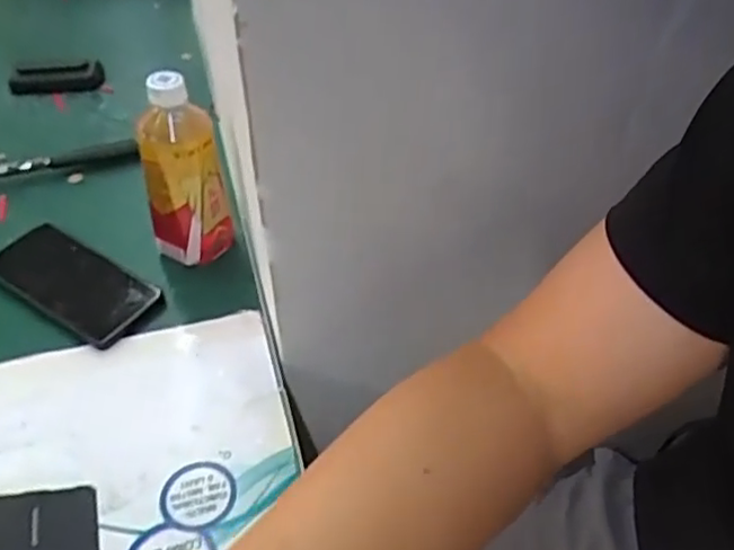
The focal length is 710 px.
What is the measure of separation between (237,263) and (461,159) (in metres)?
0.303

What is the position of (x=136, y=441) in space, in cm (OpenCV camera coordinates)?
(-18.3, 13.3, 58.1)

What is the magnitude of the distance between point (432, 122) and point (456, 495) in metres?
0.261

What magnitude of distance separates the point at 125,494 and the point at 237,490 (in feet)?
0.272

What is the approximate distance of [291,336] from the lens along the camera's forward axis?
0.622 m

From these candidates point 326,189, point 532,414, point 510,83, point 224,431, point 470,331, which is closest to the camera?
point 532,414

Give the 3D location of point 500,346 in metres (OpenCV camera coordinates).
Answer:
(0.066, 0.035, 0.348)

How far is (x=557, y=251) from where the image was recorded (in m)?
0.630

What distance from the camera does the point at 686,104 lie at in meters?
0.544

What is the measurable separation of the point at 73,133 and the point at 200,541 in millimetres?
569

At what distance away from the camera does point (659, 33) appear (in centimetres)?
47.6

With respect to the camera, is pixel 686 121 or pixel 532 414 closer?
pixel 532 414

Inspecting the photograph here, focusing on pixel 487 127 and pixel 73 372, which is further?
pixel 73 372

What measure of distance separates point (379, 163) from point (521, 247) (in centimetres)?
17.7

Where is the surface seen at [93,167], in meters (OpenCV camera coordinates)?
(-0.298, -0.117, 0.795)

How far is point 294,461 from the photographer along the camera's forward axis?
0.566 metres

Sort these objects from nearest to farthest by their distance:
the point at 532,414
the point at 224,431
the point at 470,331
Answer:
1. the point at 532,414
2. the point at 224,431
3. the point at 470,331

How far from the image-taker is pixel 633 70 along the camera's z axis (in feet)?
1.614

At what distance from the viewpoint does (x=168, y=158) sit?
61.8 cm

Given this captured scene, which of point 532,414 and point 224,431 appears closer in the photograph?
point 532,414

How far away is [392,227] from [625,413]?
0.285m

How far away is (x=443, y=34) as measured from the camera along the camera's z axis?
0.378 m

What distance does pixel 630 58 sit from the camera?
482 mm
